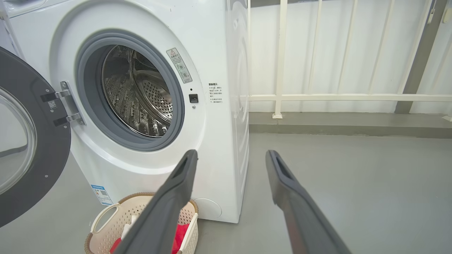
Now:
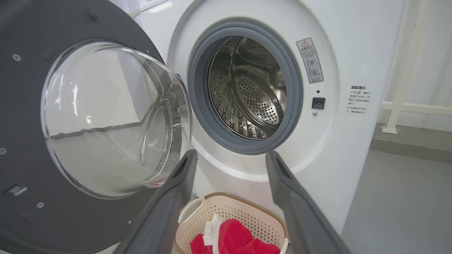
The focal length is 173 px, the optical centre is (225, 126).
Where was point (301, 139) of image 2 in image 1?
[189, 129]
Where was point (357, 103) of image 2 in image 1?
[215, 96]
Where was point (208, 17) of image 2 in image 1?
[87, 26]
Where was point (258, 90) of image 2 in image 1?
[163, 92]
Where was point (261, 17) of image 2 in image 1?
[134, 29]
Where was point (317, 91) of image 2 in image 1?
[191, 89]
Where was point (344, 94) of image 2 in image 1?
[206, 90]
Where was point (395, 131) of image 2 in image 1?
[281, 116]
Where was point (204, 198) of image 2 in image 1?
[119, 203]
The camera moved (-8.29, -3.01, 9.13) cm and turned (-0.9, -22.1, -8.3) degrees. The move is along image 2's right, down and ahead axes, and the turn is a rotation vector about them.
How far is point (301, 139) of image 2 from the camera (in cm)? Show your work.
Same point in image 1: (189, 129)
Lens distortion: small
Without the rotation = (189, 129) rotated by (0.9, 22.1, 8.3) degrees = (256, 126)
Parallax in x = 256 - 301 = -45 px
Pixels from centre = 256 - 225 = 31 px
Depth = (focal length * move right - pixels from centre * move ahead) / parallax = (173 * (-8.29) - 31 * 9.13) / (-45) = (-1434.17 - 283.03) / (-45) = -1717.2 / (-45) = 38.2 cm
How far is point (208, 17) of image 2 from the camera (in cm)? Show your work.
Same point in image 1: (87, 26)
Lens distortion: too large to triangulate
Depth: about 38.8 cm
